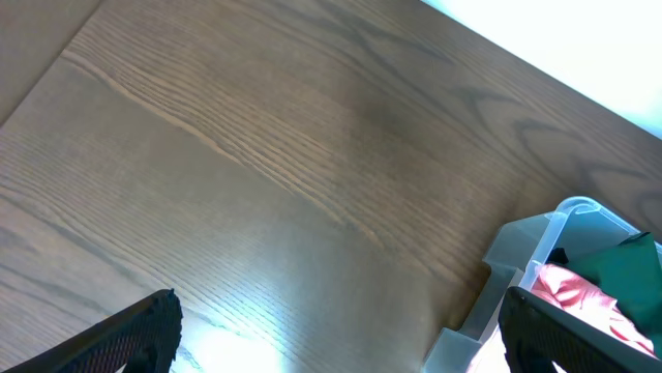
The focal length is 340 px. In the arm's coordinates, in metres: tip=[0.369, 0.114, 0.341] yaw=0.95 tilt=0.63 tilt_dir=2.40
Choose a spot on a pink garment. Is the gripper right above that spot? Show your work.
Pink garment: pixel (562, 288)
Where the gripper would land: (305, 257)
Gap right in the picture ~ 0.258 m
Gap up in the picture ~ -0.024 m
Picture right, in the arm's axes = (cos(yaw), sin(yaw)) = (cos(0.95), sin(0.95)) = (0.582, 0.813)
Picture up, in the arm's axes = (-sin(yaw), cos(yaw)) = (-0.813, 0.582)
Move = gap right * picture right + gap up * picture up = 0.258 * (0.582, 0.813) + (-0.024) * (-0.813, 0.582) = (0.170, 0.196) m
Goal = tip + move = (0.369, 0.114) + (0.170, 0.196) = (0.539, 0.310) m
Distance to move = sqrt(0.170**2 + 0.196**2) = 0.259 m
Lined up (within 0.02 m)? 0.259 >= 0.02, so no
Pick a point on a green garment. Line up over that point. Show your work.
Green garment: pixel (622, 268)
Where the gripper would land: (305, 257)
Gap right in the picture ~ 0.308 m
Gap up in the picture ~ -0.003 m
Picture right, in the arm's axes = (cos(yaw), sin(yaw)) = (cos(0.95), sin(0.95)) = (0.582, 0.813)
Picture up, in the arm's axes = (-sin(yaw), cos(yaw)) = (-0.813, 0.582)
Move = gap right * picture right + gap up * picture up = 0.308 * (0.582, 0.813) + (-0.003) * (-0.813, 0.582) = (0.182, 0.249) m
Goal = tip + move = (0.369, 0.114) + (0.182, 0.249) = (0.551, 0.363) m
Distance to move = sqrt(0.182**2 + 0.249**2) = 0.308 m
Lined up before moving (within 0.02 m)? 0.308 >= 0.02, so no
